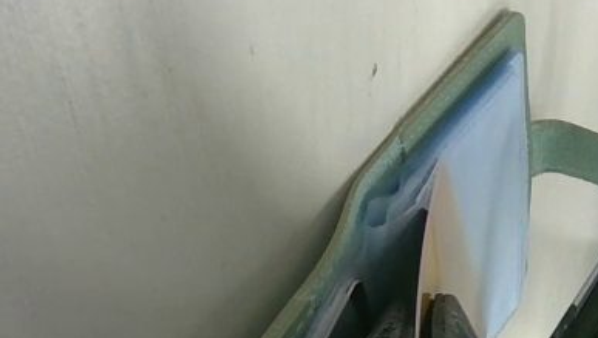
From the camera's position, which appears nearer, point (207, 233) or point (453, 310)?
point (207, 233)

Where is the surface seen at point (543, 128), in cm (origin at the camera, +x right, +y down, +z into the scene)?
(7.6, -1.3, 20.0)

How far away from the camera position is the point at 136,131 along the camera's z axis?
87 millimetres

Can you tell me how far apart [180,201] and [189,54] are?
0.020 meters

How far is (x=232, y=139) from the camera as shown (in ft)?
0.329

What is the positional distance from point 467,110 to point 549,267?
5.50 inches

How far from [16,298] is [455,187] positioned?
0.339 ft

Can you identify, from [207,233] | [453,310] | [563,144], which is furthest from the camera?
[563,144]

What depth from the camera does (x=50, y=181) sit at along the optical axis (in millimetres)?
79

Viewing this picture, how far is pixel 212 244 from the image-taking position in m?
0.102

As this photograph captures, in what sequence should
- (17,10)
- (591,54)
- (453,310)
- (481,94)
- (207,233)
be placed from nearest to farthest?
(17,10), (207,233), (453,310), (481,94), (591,54)

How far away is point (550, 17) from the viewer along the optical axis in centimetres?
19.3

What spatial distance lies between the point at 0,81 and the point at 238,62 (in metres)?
0.033

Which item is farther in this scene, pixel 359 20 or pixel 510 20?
pixel 510 20

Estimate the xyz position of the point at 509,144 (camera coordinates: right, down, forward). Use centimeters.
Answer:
(5.7, -0.7, 17.7)

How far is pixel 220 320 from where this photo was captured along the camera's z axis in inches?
4.21

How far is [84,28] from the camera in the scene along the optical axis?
0.079 metres

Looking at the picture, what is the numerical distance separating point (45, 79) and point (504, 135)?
0.125 meters

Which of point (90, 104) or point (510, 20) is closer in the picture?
point (90, 104)

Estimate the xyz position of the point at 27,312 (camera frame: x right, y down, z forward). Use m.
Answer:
(-0.030, 0.016, 0.081)

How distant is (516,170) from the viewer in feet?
0.614

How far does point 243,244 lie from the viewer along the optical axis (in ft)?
0.351

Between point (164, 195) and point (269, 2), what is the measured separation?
0.031m
